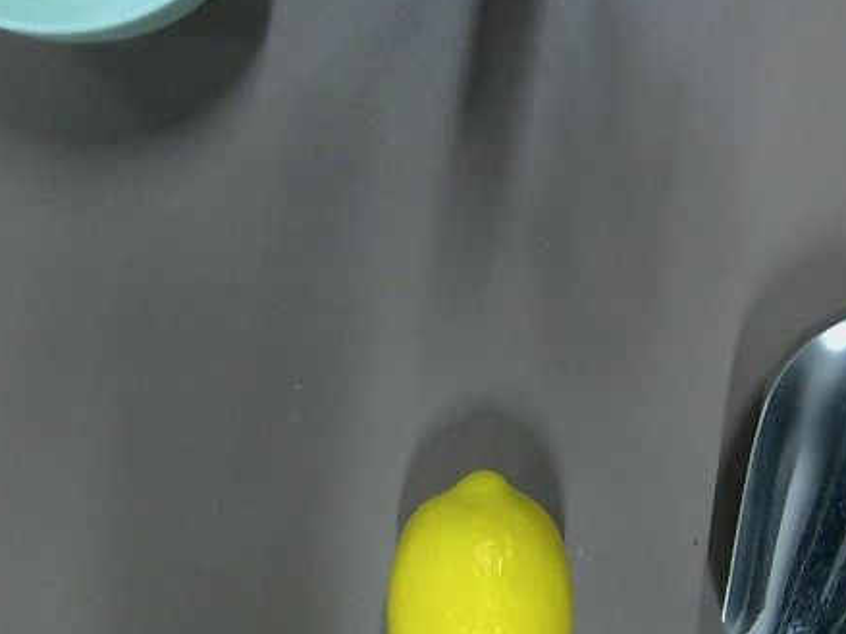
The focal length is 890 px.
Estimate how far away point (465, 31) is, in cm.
34.9
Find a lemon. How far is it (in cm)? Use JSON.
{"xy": [478, 590], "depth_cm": 28.4}
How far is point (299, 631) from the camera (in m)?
0.340
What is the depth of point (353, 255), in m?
0.344
